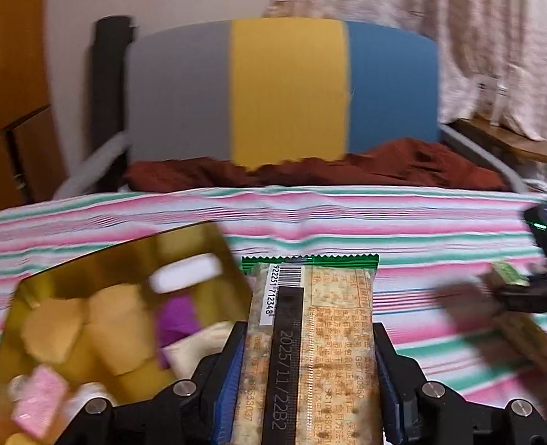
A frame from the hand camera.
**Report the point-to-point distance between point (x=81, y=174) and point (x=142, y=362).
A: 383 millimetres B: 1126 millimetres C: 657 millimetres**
C

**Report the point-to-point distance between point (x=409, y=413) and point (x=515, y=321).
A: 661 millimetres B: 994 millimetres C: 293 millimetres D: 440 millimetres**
C

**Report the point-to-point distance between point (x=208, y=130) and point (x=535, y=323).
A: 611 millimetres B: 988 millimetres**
B

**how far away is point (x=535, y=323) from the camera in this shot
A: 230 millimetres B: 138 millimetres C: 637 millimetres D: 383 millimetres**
A

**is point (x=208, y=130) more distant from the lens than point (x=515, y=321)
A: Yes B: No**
A

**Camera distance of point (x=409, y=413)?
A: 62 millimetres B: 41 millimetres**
A

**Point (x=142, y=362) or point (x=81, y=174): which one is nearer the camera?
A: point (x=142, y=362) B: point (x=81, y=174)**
A

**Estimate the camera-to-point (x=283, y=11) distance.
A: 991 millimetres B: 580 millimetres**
A

